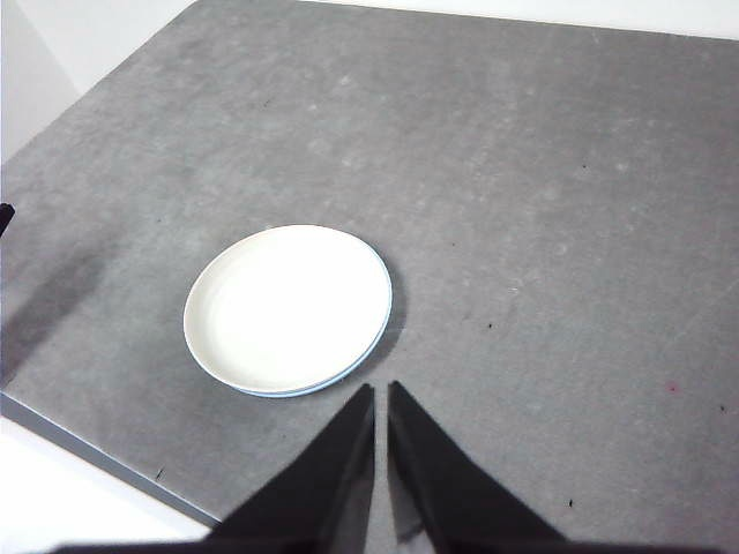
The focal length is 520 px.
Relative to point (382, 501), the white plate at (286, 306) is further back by 5 inches.
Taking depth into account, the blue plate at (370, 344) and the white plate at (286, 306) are 4 inches apart.
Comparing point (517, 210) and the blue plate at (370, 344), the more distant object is point (517, 210).
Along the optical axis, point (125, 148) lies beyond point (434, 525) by 27 inches.
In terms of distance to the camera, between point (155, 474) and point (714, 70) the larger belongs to point (714, 70).
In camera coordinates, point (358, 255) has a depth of 22 inches.
